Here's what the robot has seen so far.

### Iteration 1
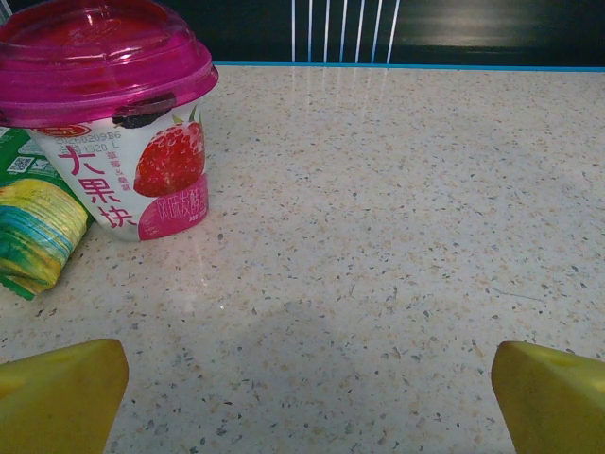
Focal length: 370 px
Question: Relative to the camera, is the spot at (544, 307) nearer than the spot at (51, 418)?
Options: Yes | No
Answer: No

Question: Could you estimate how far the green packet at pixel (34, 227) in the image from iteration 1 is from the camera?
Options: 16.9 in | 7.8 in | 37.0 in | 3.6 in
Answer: 7.8 in

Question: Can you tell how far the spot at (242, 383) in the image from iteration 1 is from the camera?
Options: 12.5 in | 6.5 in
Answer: 6.5 in


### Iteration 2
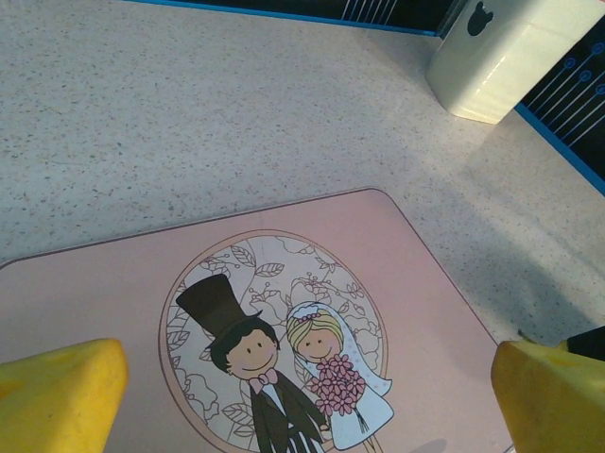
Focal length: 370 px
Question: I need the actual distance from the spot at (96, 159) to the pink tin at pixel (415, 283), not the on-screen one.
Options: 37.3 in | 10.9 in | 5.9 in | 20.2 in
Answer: 10.9 in


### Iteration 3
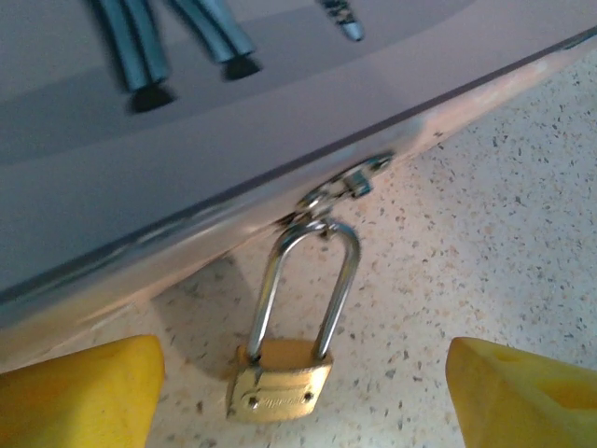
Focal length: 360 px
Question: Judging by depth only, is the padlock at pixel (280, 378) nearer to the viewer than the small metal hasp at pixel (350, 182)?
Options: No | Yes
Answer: No

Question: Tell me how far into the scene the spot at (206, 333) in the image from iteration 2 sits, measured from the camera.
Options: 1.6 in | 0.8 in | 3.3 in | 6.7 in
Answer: 6.7 in

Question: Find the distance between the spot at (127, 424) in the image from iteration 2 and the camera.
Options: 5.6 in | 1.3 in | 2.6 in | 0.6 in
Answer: 5.6 in

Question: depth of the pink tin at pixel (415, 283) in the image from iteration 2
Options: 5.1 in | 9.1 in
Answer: 9.1 in

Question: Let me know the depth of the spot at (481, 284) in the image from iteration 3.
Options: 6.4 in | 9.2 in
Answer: 6.4 in

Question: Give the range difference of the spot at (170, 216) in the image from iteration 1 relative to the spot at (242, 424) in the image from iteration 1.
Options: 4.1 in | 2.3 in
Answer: 2.3 in

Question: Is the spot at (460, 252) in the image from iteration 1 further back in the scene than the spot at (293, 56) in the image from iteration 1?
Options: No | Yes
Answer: No

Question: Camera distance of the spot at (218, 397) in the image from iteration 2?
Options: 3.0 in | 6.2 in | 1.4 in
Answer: 6.2 in

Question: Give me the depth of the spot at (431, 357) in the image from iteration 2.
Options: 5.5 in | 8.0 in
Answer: 8.0 in

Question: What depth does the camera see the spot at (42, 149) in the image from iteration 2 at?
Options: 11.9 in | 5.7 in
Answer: 11.9 in

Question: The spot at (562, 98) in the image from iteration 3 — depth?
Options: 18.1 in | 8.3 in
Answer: 8.3 in

